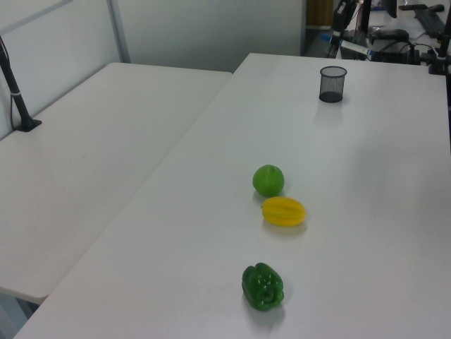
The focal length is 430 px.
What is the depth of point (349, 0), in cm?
104.2
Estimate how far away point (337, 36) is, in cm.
110.9
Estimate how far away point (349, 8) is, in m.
1.06
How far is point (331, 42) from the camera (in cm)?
113.0
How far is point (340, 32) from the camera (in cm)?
110.8
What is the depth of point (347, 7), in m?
1.05
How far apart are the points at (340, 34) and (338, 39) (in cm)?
1.1
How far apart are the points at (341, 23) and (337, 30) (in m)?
0.04
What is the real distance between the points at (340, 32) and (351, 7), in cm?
6.5
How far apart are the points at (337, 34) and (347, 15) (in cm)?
5.4
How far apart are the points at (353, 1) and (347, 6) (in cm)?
4.8
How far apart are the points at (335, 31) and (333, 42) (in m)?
0.03
